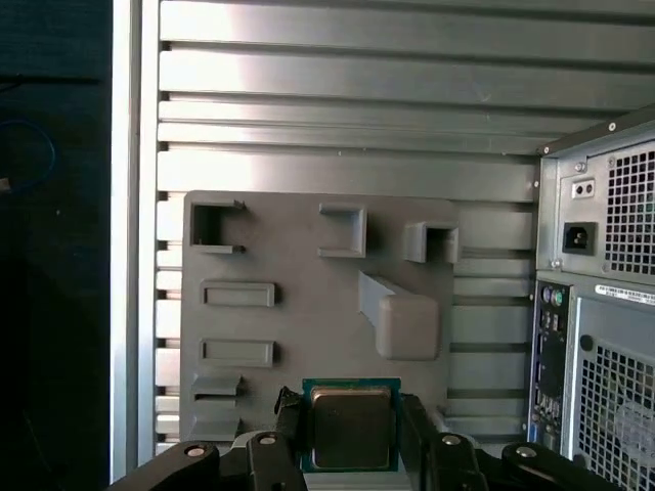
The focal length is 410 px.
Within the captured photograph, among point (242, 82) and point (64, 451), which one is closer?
point (242, 82)

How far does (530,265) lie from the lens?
1.110 feet

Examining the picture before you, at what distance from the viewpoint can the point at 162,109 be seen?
32.1 centimetres

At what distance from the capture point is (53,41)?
112.3cm

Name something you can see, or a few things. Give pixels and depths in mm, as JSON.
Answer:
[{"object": "case", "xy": [603, 339], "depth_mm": 251}, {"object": "tray", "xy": [307, 297], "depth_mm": 325}, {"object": "cpu", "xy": [351, 417], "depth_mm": 150}]

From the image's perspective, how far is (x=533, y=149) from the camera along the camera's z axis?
0.33 metres

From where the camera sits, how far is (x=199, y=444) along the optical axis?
0.347ft

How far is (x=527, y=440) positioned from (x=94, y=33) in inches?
54.26

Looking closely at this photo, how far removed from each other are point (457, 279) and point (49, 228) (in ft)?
3.97

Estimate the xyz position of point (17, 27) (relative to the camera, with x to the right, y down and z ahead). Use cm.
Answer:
(-86.4, -62.3, 111.9)

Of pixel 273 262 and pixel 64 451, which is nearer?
pixel 273 262

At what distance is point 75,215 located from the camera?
1141 millimetres

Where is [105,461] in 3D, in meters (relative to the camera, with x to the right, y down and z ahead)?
(-0.651, 0.620, 1.172)

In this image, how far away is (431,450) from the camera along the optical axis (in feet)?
0.35

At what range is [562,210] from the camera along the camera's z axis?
0.32 m

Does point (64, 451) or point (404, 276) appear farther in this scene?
point (64, 451)

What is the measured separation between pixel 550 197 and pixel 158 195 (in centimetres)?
31.6

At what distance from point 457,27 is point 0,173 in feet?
4.28
